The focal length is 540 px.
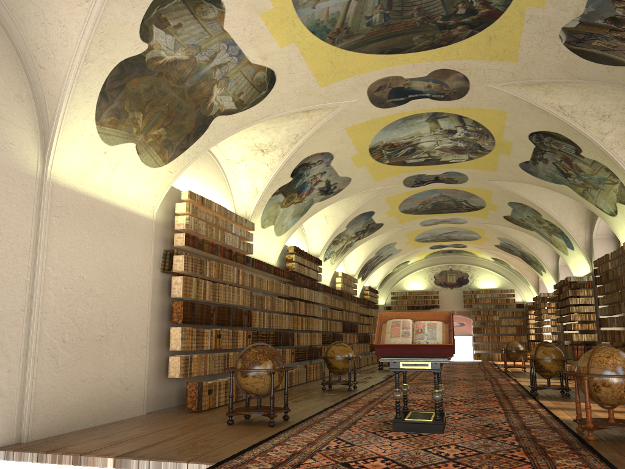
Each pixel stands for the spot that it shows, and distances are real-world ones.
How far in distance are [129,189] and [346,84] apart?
5470mm

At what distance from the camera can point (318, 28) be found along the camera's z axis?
1028 centimetres

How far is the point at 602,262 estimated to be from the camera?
50.6 feet

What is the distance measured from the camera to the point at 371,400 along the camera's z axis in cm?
1316

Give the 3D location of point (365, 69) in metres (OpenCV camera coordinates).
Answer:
(1.19, -3.92, 12.05)

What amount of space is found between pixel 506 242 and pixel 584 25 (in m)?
21.8

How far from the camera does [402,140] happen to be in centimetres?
1650

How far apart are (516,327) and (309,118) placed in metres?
28.7

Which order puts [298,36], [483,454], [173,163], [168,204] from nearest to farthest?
1. [483,454]
2. [298,36]
3. [173,163]
4. [168,204]

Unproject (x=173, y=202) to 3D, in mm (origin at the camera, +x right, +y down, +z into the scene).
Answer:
(-3249, -1003, 12660)

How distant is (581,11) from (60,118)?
28.5 feet

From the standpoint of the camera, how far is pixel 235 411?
9.71m

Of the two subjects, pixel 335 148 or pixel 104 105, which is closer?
pixel 104 105

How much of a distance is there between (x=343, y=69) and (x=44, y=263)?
23.8ft

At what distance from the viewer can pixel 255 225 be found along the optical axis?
16.6 meters

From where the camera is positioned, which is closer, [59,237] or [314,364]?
[59,237]

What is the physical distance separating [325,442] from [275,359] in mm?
2279

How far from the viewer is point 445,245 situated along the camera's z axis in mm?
35197

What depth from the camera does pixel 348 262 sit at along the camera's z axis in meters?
30.8

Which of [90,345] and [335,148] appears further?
[335,148]

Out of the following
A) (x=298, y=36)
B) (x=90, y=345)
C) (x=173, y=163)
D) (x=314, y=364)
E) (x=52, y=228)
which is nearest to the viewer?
(x=52, y=228)

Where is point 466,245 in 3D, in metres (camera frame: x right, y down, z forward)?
(9.86, -0.01, 34.75)

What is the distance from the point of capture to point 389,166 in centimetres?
1864
